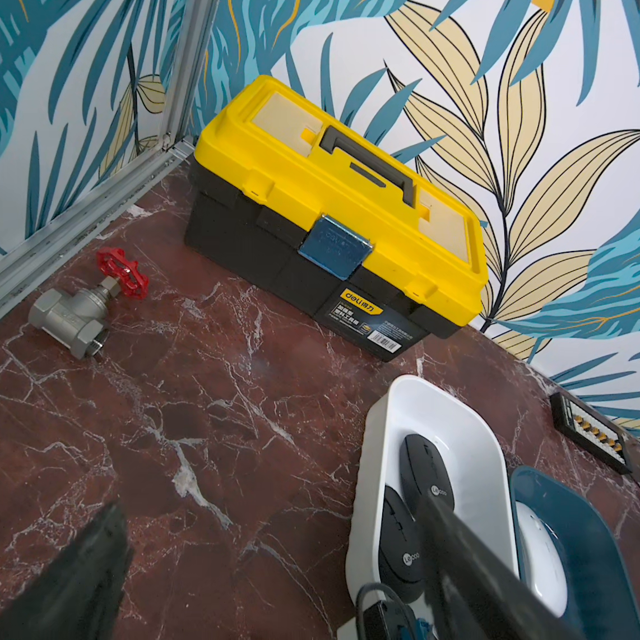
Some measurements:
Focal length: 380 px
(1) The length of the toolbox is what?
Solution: My estimate is 34.5cm.
